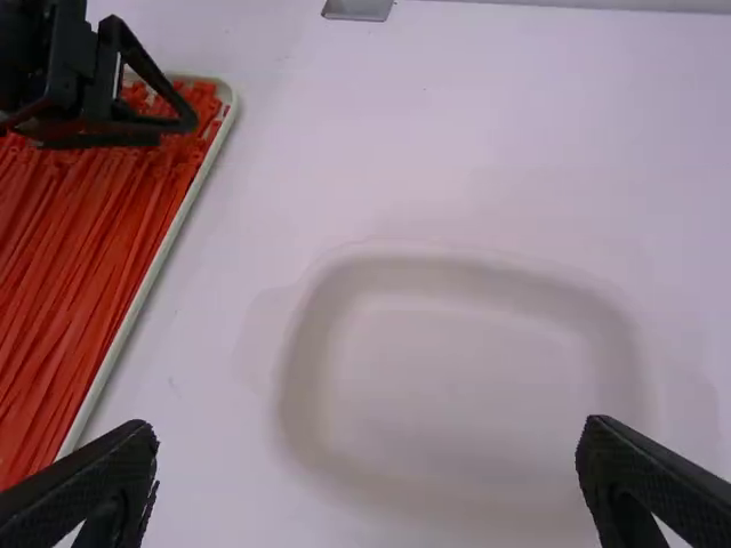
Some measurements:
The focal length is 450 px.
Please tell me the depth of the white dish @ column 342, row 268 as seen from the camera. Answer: approximately 26.8 cm
